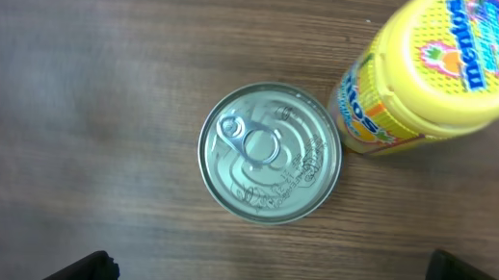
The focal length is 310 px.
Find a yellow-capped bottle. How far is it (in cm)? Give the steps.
Position in the image: (449, 68)
Endpoints: (404, 5), (479, 128)
Size in the image = √((479 − 404)² + (128 − 5)²) = 144 px
True size ≈ 5.5 cm
Distance = focal length × true size ÷ size in the image = 310 × 5.5 ÷ 144 = 11.8 cm
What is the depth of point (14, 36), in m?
0.20
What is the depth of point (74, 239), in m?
0.18
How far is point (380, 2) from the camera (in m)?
0.22
